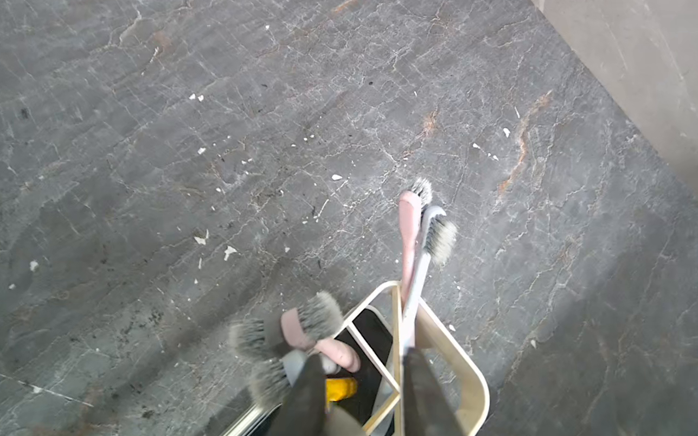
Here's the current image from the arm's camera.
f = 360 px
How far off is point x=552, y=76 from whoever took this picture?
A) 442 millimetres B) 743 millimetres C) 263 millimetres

A) 442 millimetres

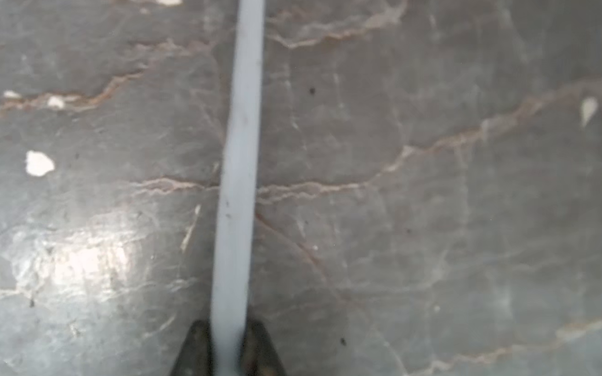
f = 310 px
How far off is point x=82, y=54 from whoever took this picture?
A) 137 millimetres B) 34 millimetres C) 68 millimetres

C) 68 millimetres

